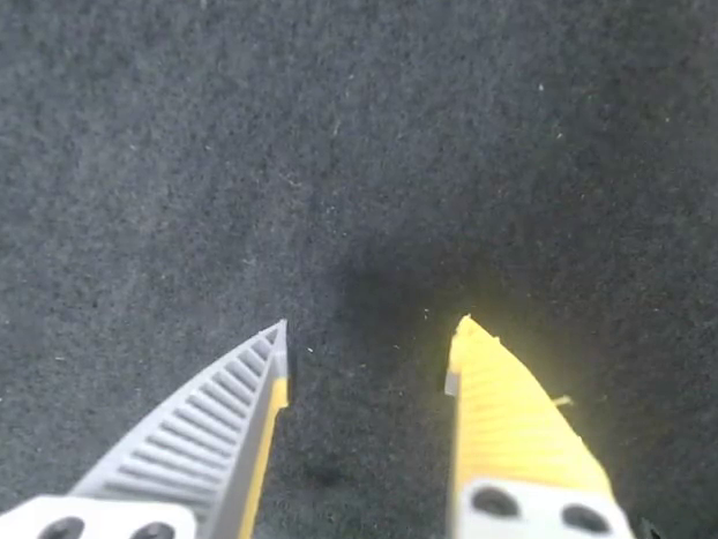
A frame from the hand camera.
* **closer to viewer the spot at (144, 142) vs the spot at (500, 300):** The spot at (144, 142)
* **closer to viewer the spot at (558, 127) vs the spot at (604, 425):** The spot at (558, 127)
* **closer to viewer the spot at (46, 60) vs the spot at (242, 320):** The spot at (46, 60)
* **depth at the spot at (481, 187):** 139 mm
